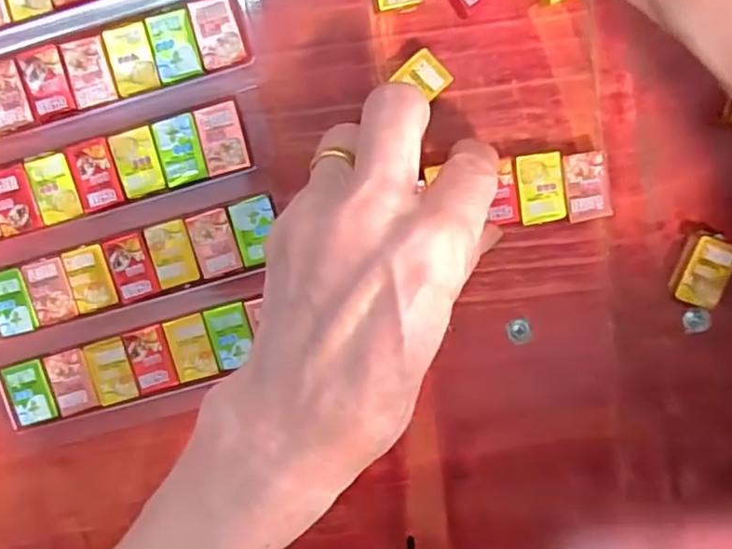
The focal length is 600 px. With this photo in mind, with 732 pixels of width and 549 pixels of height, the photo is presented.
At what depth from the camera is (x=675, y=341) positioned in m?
0.268

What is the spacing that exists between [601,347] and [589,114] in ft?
0.300

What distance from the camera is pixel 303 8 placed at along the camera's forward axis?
0.221 m

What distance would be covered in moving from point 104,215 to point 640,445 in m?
0.233

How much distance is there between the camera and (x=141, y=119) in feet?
0.711

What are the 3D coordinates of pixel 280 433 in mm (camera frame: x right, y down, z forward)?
(-27, 49, 185)

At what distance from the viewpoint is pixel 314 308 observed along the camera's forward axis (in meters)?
0.181

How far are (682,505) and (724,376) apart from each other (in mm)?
56

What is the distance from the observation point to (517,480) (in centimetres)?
26.3

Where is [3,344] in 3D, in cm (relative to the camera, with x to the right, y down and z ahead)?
(-14.5, 2.8, 22.0)

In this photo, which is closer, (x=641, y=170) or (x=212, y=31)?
(x=212, y=31)

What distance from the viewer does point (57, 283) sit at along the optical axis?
0.714 feet

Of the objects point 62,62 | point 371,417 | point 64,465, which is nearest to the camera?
point 371,417

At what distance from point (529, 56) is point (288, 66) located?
91mm

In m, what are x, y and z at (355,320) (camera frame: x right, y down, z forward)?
(-0.004, 0.013, 0.177)

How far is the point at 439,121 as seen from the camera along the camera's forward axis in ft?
0.779

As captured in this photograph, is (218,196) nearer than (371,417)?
No

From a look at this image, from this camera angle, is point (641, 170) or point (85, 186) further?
point (641, 170)

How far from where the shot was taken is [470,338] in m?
0.252

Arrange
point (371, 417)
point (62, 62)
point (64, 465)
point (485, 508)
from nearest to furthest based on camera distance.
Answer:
1. point (371, 417)
2. point (62, 62)
3. point (64, 465)
4. point (485, 508)

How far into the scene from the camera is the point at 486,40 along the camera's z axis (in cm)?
23.6

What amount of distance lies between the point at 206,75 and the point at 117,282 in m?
0.087

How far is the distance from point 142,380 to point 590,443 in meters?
0.182
